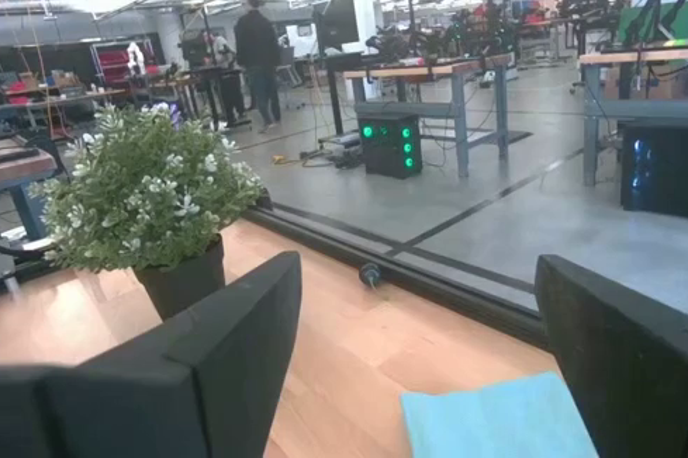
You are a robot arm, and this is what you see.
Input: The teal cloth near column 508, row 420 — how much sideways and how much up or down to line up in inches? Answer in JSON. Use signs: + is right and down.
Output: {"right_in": 2.8, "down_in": 6.8}
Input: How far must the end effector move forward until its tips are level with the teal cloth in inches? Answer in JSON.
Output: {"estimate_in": 4.9}
